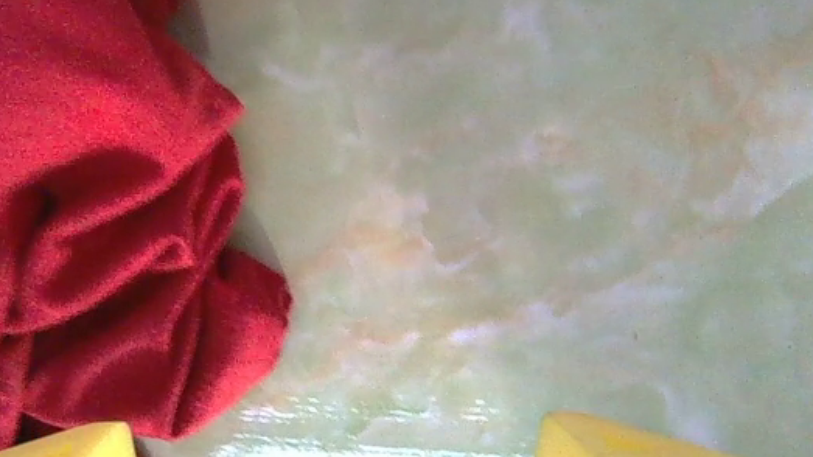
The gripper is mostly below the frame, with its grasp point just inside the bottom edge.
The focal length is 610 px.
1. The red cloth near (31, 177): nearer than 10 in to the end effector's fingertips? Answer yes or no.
yes
